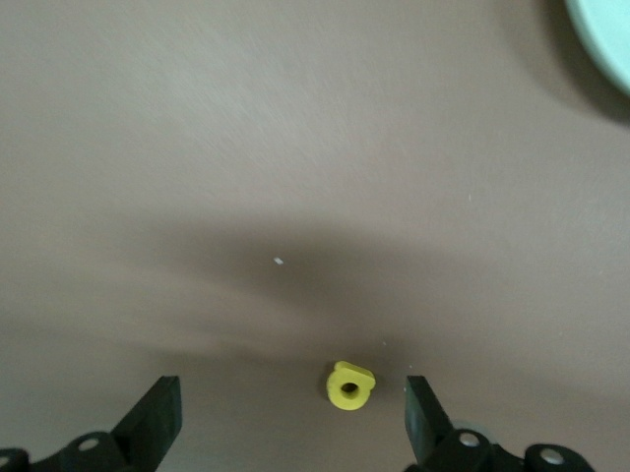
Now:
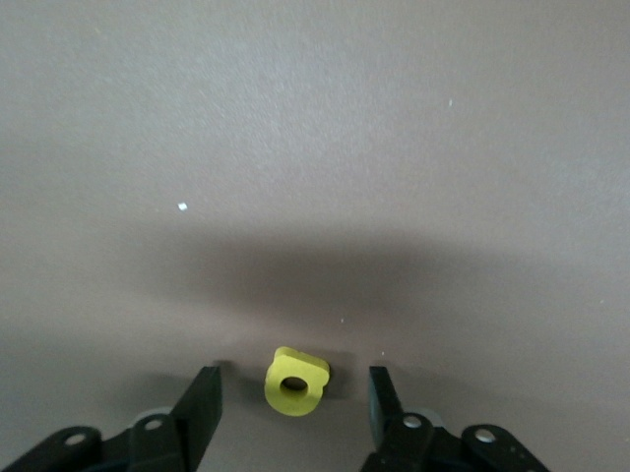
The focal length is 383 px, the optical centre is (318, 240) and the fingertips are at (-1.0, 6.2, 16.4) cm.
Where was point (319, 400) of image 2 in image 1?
[367, 399]
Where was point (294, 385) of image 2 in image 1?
[349, 388]
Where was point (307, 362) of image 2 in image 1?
[360, 372]
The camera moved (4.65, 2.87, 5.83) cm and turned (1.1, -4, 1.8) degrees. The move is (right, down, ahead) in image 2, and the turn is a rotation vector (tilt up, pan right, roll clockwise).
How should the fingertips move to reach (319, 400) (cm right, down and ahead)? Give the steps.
Same point in image 1: (367, 399)
Lens distortion: small
Without the rotation = (367, 399) rotated by (-1.1, 4, -1.8) degrees = (400, 408)
Parallax in x = 400 - 319 = 81 px
Pixels from centre = 400 - 318 = 82 px
Depth = (focal length * move right - pixels from centre * move ahead) / parallax = (383 * 4.65 - 82 * 5.83) / 81 = (1780.95 - 478.06) / 81 = 1302.89 / 81 = 16.1 cm
Right of the camera = (x - centre x) * depth / focal length = (319 - 318) * 16.1 / 383 = 0.0 cm
Down from the camera = (y - centre y) * depth / focal length = (400 - 240) * 16.1 / 383 = 6.7 cm
Offset = (right, down, depth) - fingertips = (0.0, 6.7, 16.1) - (-1.0, 6.2, 16.4) = (1.0, 0.5, -0.3) cm
If I closed now, would that point be between the fingertips? yes
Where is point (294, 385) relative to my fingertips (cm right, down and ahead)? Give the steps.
Same point in image 1: (349, 388)
Lens distortion: small
Without the rotation = (349, 388) rotated by (-1.1, 4, -1.8) degrees = (381, 396)
Parallax in x = 381 - 294 = 87 px
Pixels from centre = 381 - 318 = 63 px
Depth = (focal length * move right - pixels from centre * move ahead) / parallax = (383 * 4.65 - 63 * 5.83) / 87 = (1780.95 - 367.29) / 87 = 1413.66 / 87 = 16.2 cm
Right of the camera = (x - centre x) * depth / focal length = (294 - 318) * 16.2 / 383 = -1.0 cm
Down from the camera = (y - centre y) * depth / focal length = (385 - 240) * 16.2 / 383 = 6.1 cm
Offset = (right, down, depth) - fingertips = (-1.0, 6.1, 16.2) - (-1.0, 6.2, 16.4) = (0.0, -0.1, -0.2) cm
If I closed now, would that point be between the fingertips? yes
